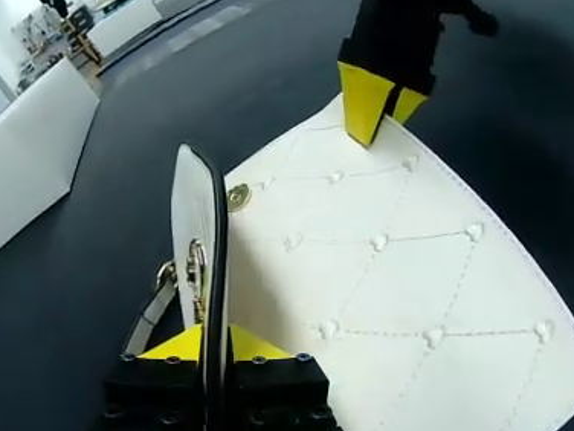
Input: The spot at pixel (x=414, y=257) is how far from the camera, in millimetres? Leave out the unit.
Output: 133
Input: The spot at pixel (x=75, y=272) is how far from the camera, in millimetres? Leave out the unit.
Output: 273
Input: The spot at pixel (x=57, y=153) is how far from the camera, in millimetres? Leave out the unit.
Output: 396
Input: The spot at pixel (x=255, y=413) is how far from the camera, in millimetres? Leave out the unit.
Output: 71
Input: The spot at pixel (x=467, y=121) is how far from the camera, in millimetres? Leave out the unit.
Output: 228
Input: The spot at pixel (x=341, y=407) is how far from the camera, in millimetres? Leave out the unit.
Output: 108
